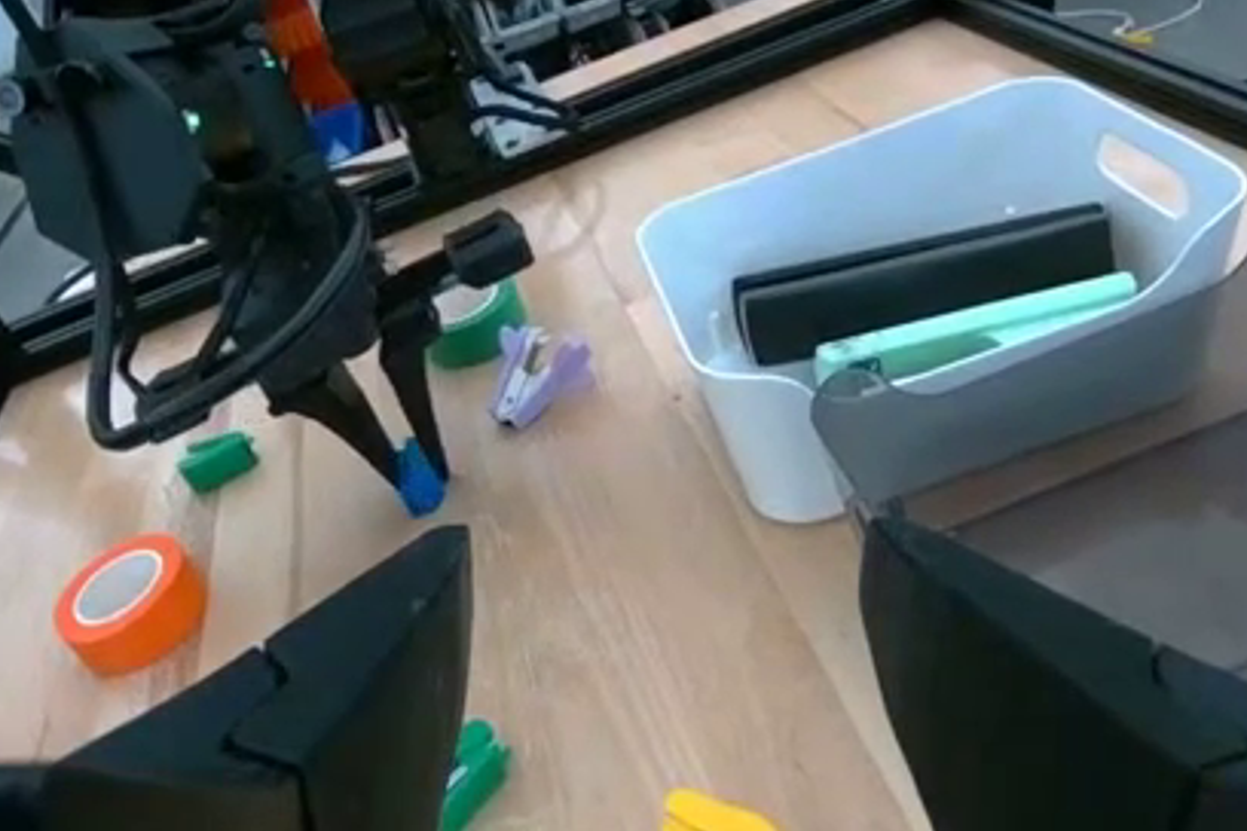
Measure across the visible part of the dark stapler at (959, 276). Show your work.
Actual size ≈ 14.6 cm
Edge pixels: (740, 325), (1110, 243)
Apparent size = √((1110 − 740)² + (325 − 243)²) = 379 px
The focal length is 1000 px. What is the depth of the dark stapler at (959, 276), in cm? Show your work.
Depth = focal length × actual size ÷ apparent size = 1000 × 14.6 ÷ 379 = 38.5 cm
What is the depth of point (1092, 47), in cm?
57.4
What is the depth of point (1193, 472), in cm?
33.5
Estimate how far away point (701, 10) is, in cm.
230.7
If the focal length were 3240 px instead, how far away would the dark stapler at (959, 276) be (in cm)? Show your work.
Depth = focal length × actual size ÷ apparent size = 3240 × 14.6 ÷ 379 = 124.8 cm
